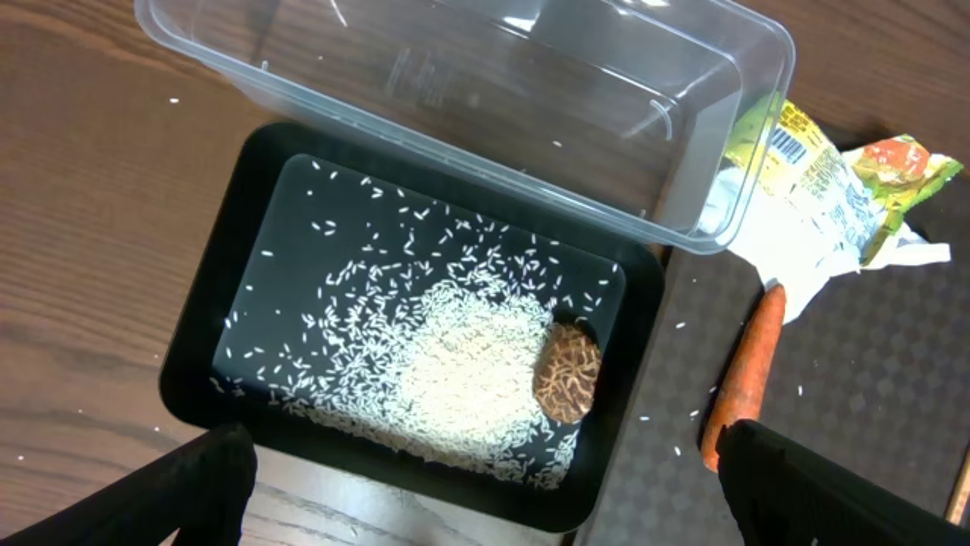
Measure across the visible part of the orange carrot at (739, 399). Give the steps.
Actual size ≈ 13.8 cm
Endpoints: (713, 471), (783, 286)
Size in pixels = √((783 - 713)² + (471 - 286)²) = 198 px
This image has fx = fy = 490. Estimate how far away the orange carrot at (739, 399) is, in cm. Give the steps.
Distance = focal length × actual size / size in pixels = 490 × 13.8 / 198 = 34.2 cm
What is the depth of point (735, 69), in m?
0.286
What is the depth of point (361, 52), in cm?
33.3
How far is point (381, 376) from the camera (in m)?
0.328
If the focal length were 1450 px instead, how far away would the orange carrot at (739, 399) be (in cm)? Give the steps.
Distance = focal length × actual size / size in pixels = 1450 × 13.8 / 198 = 101.1 cm
